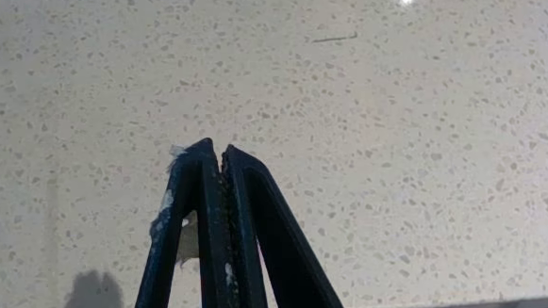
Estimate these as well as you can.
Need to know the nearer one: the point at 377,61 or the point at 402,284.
The point at 402,284.
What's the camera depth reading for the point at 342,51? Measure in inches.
14.4 inches.
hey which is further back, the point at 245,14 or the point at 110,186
The point at 245,14.
